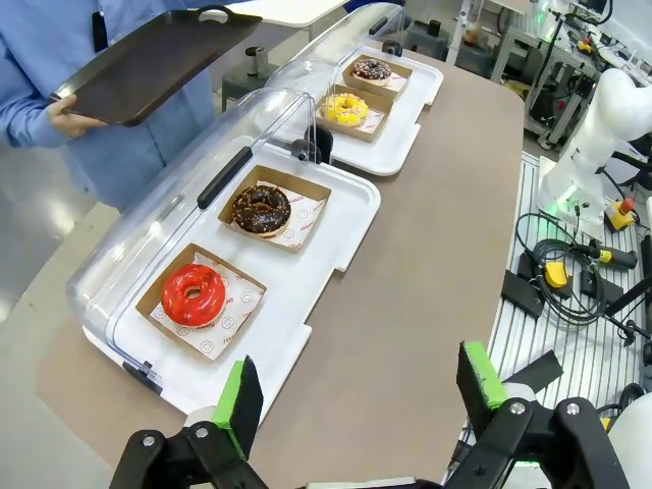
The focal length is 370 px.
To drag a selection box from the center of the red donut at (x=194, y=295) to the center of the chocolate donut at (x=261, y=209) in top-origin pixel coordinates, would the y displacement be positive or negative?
Negative.

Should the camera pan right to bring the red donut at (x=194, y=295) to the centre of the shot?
No.

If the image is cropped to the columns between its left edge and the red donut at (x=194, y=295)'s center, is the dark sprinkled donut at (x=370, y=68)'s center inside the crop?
No.

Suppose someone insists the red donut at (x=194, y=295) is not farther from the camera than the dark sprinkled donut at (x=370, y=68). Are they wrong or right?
Right.

